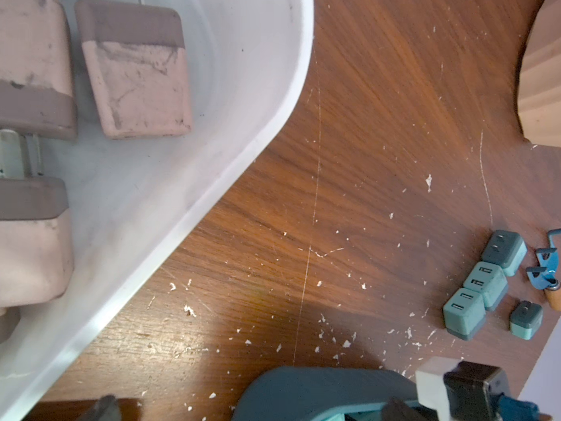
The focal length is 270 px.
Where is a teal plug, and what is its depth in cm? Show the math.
Pixel: (487, 280)
Edge pixels: (471, 272), (503, 296)
Apparent size = sqrt((503 - 471)^2 + (296 - 272)^2) = 40 px
Physical size: about 4.7 cm
Depth = focal length * physical size / apparent size = 270 * 4.7 / 40 = 31.7 cm
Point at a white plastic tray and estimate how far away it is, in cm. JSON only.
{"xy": [118, 221], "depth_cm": 14.3}
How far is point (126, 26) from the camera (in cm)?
10.7
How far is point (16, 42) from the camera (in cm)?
9.4
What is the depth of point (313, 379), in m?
0.214
